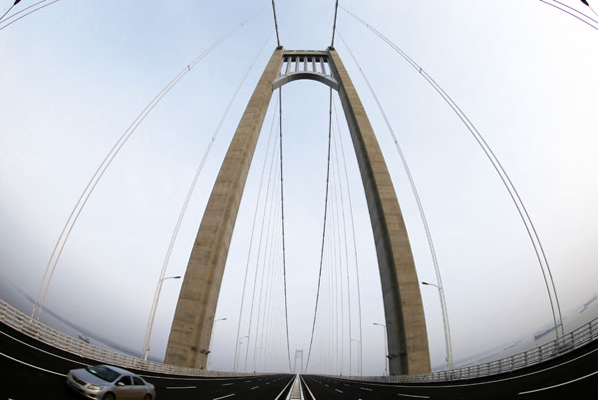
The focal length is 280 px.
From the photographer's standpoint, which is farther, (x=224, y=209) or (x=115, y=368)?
(x=224, y=209)

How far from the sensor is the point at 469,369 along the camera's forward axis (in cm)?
1655

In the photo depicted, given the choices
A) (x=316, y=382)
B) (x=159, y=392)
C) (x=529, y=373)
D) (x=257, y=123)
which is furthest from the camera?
(x=316, y=382)

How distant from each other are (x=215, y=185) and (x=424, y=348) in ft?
68.7

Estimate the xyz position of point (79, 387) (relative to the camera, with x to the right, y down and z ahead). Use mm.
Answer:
(-5149, 4390, 6566)

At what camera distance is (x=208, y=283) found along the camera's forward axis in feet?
72.9

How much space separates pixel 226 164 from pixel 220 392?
61.5 feet

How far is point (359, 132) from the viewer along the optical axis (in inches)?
1117

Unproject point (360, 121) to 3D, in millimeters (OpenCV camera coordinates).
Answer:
(6352, -8160, 29047)

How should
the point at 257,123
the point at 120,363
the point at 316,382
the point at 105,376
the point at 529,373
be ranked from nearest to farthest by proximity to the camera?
the point at 105,376, the point at 529,373, the point at 120,363, the point at 257,123, the point at 316,382

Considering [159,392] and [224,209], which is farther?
[224,209]

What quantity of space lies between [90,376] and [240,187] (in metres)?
20.5

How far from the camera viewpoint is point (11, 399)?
17.2ft

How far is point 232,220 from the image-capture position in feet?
84.2

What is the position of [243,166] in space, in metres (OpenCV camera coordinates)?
(-5.31, -3.25, 26.89)

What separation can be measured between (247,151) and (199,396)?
70.2 ft

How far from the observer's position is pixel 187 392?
35.3ft

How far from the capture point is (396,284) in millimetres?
21312

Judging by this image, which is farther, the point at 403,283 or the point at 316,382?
the point at 316,382

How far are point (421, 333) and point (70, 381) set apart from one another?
1984cm

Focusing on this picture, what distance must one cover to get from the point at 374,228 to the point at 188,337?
17.0 metres

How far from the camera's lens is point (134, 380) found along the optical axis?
759 centimetres

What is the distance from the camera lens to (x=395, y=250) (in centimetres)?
2195
